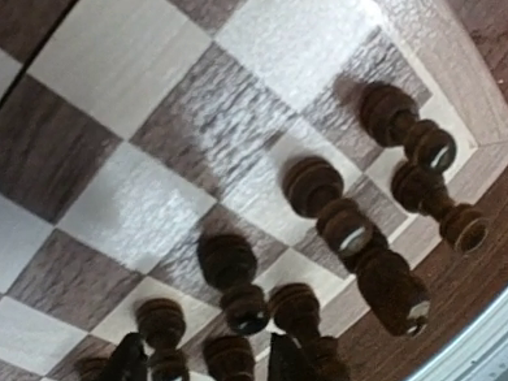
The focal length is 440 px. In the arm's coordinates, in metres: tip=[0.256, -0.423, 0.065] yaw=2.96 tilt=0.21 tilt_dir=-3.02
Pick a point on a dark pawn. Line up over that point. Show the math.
Dark pawn: pixel (390, 117)
Spot straight below the gripper: (187, 274)
Gap right in the image ≈ 0.050 m
Gap up in the image ≈ 0.049 m
Image right, in the arm's axes = (cos(yaw), sin(yaw)) = (cos(2.96), sin(2.96)) = (-0.984, 0.181)
Image up, in the arm's axes = (-sin(yaw), cos(yaw)) = (-0.181, -0.984)
Move = gap right · image right + gap up · image up = 0.050 · (-0.984, 0.181) + 0.049 · (-0.181, -0.984) = (-0.058, -0.039) m
Goal = tip + move = (0.256, -0.423) + (-0.058, -0.039) = (0.198, -0.462) m
Length of the move = √((-0.058)² + (-0.039)²) = 0.070 m
Lined up already (within 0.02 m)? 0.070 ≥ 0.02, so no
